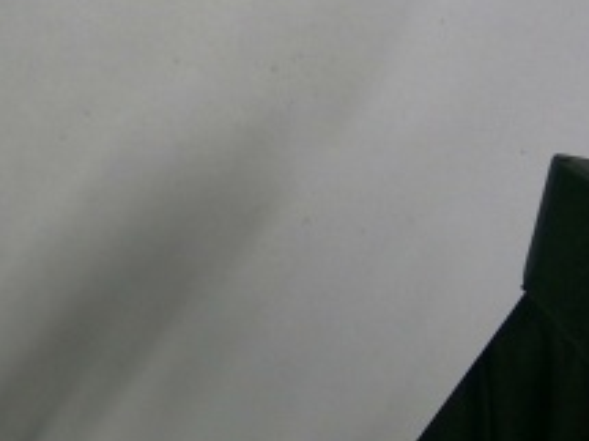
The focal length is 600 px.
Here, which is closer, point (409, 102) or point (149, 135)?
point (149, 135)

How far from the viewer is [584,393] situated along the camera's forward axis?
27.2cm

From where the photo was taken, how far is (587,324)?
0.090m

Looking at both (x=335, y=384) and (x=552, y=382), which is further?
(x=552, y=382)

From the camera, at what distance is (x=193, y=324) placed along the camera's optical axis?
0.488 feet

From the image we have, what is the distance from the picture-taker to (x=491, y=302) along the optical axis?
0.587 ft

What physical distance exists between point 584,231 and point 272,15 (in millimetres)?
85

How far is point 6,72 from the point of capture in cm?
12.1

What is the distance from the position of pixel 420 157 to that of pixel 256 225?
0.048 metres

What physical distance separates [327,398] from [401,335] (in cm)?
2.7

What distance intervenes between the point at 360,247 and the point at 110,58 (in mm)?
79

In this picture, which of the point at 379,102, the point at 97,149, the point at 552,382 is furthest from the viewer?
the point at 552,382

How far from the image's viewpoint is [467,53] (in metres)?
0.160

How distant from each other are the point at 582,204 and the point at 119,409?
114mm

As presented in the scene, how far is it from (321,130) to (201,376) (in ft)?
0.230

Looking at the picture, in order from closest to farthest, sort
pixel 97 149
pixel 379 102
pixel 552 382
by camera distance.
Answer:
pixel 97 149 → pixel 379 102 → pixel 552 382

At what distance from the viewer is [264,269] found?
0.153 metres

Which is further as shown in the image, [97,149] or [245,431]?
[245,431]

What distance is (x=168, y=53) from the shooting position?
0.133 metres

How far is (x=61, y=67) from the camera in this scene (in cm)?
12.5

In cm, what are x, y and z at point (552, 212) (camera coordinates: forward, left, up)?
(9.5, -3.8, 0.1)

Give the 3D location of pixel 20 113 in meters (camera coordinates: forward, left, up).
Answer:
(0.124, 0.060, 0.024)

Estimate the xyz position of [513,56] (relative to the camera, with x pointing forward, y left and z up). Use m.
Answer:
(0.165, -0.057, 0.044)
